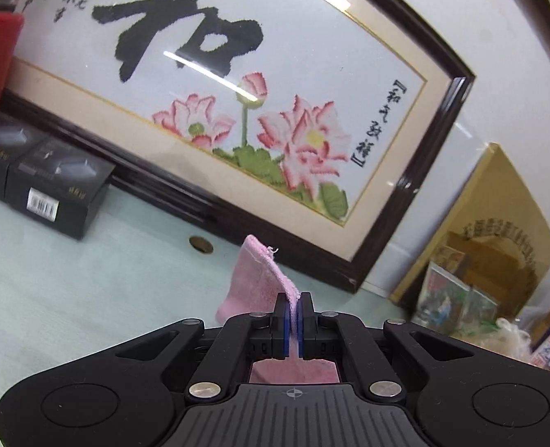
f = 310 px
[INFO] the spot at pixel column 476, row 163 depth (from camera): 51 cm.
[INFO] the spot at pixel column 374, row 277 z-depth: 59 cm.
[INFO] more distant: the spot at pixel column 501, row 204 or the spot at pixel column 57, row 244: The spot at pixel column 501, row 204.
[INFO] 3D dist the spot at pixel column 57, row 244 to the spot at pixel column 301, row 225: 32 cm.
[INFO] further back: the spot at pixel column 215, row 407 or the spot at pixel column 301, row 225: The spot at pixel column 301, row 225.
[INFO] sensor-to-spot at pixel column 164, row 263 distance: 32 cm.
